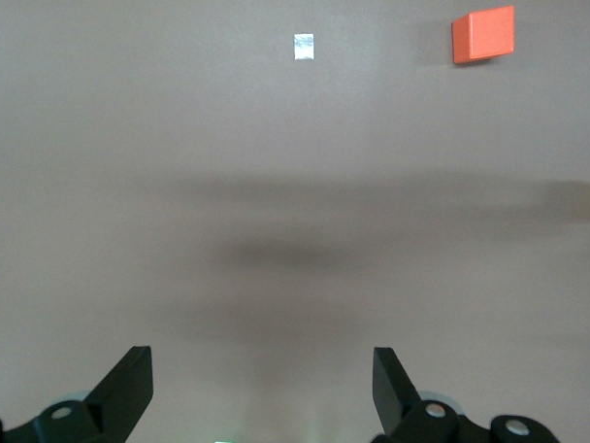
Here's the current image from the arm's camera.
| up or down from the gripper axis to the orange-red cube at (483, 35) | Up |
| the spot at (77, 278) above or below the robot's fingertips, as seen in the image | Above |
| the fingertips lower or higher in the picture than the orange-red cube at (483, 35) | Lower |
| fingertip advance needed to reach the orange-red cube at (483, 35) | 11.0 in |
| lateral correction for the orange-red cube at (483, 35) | Right: 9.1 in |
